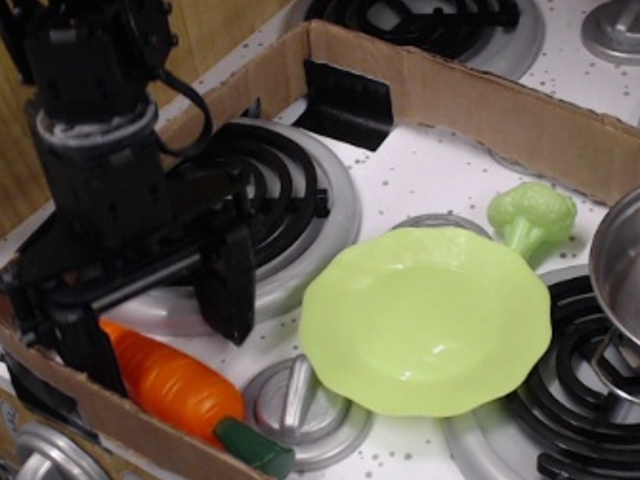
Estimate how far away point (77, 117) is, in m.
0.387
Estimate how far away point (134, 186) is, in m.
0.406
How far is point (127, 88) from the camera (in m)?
0.385
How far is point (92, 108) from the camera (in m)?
0.385
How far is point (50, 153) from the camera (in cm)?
41.3
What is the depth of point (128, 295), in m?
0.431
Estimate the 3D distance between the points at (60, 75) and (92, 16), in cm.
2.2
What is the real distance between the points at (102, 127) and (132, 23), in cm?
3.8
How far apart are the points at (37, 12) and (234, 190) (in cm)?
9.4
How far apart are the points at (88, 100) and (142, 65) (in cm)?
2.1
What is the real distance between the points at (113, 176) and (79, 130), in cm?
2.1
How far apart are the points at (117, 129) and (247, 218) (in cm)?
8.0
